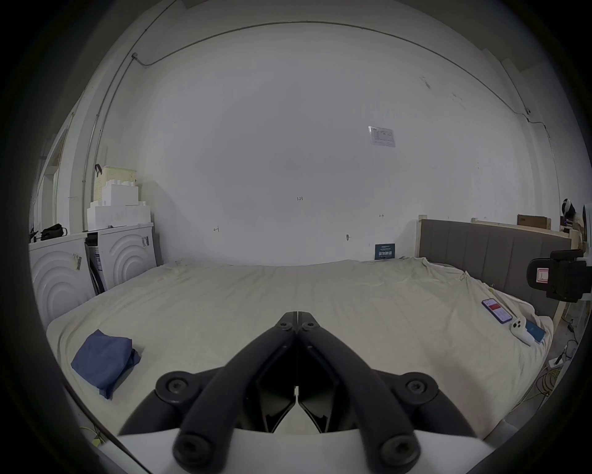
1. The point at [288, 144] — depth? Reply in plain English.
Seen from the camera, the point at [288, 144] lies at a depth of 115.0 cm.
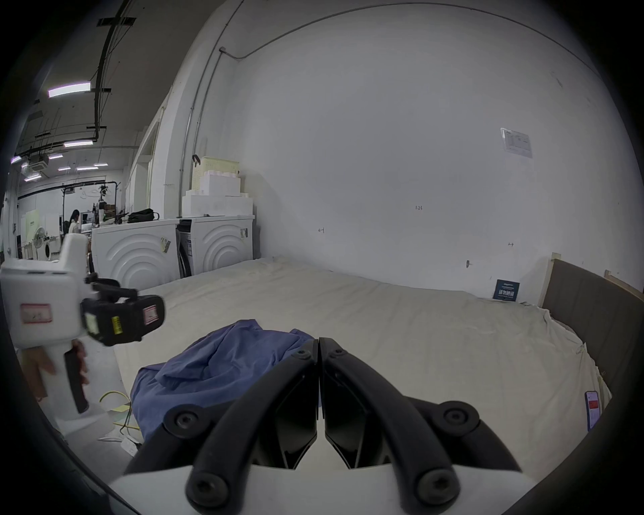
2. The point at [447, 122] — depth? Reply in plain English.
Seen from the camera, the point at [447, 122] lies at a depth of 78.7 cm.
